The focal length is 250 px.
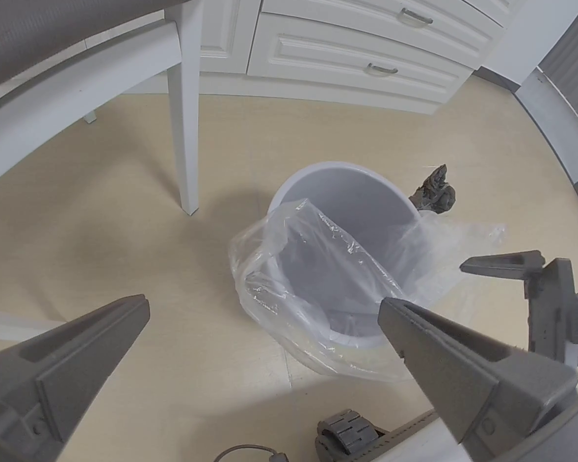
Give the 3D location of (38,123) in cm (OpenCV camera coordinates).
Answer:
(-15.8, -6.0, 10.4)

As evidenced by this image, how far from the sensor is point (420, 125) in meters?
0.87

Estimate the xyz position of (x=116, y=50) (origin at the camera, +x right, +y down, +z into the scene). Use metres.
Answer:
(-0.119, -0.121, 0.122)

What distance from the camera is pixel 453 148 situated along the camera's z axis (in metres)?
0.88

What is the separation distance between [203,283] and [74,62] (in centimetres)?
40.5

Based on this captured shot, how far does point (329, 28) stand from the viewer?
0.48 metres

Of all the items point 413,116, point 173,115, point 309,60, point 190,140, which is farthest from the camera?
point 413,116

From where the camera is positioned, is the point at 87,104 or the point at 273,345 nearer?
the point at 87,104

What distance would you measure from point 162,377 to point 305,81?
773 mm

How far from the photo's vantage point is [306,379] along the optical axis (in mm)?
449

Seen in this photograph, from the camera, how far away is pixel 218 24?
1.382ft

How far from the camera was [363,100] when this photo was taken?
2.513ft

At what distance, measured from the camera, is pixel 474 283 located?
2.132 ft

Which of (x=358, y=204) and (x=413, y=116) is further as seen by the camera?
(x=413, y=116)

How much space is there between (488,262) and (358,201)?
0.722 ft

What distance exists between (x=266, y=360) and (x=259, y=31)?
2.241 feet

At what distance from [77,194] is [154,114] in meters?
0.28

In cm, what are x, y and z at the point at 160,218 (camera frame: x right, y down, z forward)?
(-25.3, -1.8, 46.8)

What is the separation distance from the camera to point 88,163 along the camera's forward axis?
0.45m

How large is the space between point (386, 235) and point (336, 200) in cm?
9.3

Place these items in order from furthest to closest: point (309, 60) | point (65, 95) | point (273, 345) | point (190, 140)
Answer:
point (309, 60)
point (273, 345)
point (190, 140)
point (65, 95)

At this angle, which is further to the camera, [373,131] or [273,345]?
[373,131]

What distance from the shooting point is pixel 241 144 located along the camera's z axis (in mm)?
590
